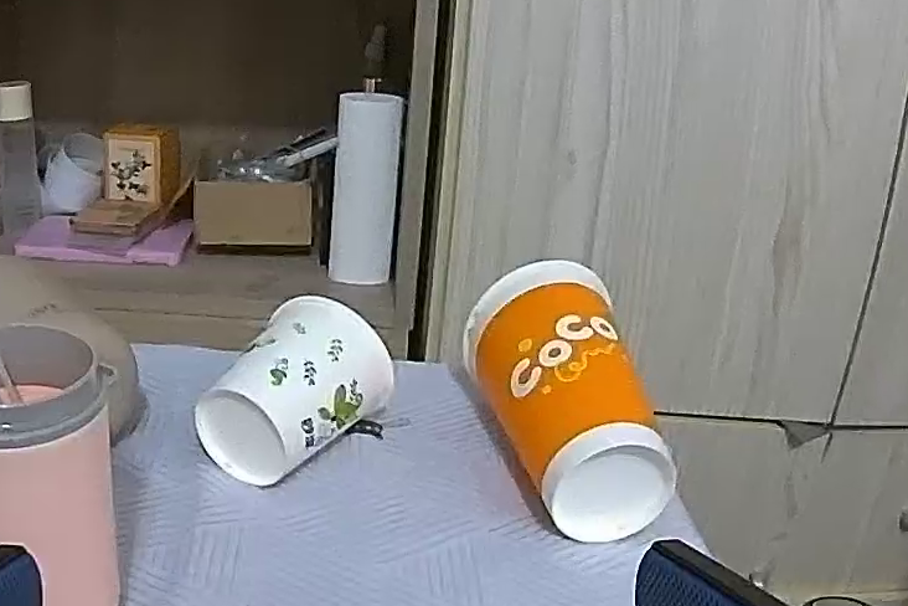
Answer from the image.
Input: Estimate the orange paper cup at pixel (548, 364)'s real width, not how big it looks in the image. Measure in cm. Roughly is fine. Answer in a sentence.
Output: The width of the orange paper cup at pixel (548, 364) is 7 cm.
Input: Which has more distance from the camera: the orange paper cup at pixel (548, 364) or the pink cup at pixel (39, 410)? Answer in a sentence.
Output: Between the pink cup at pixel (39, 410) and the orange paper cup at pixel (548, 364), the more distant from the lens is the orange paper cup.
